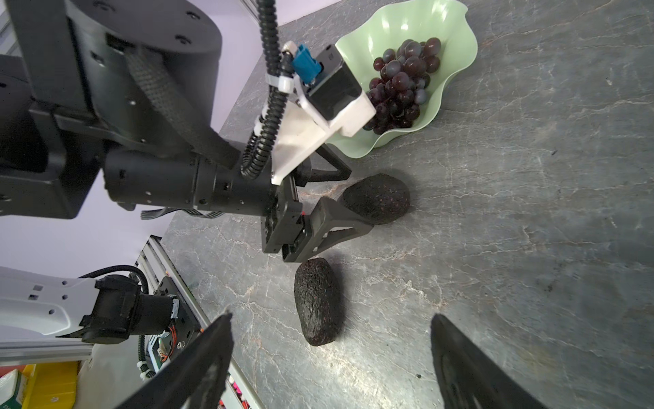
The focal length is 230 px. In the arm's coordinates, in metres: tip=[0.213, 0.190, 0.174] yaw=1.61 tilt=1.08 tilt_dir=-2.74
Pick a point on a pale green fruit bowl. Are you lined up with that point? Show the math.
Pale green fruit bowl: pixel (419, 20)
Going straight down, the gripper lands at: (424, 330)
Error right in the image ≈ 0.072 m, after correcting for the viewing angle (in raw pixels, the point is left of the landing spot)
Error up in the image ≈ 0.337 m
Image right, in the arm's axes = (cos(yaw), sin(yaw)) = (cos(1.61), sin(1.61)) = (-0.039, 0.999)
Image up, in the arm's axes = (-sin(yaw), cos(yaw)) = (-0.999, -0.039)
Move = error right × image right + error up × image up = 0.072 × (-0.039, 0.999) + 0.337 × (-0.999, -0.039) = (-0.339, 0.059) m
Target = tip + move = (0.213, 0.190) + (-0.339, 0.059) = (-0.126, 0.249) m
Length of the move = √((-0.339)² + 0.059²) = 0.344 m
Lined up (within 0.02 m)? 0.344 ≥ 0.02, so no
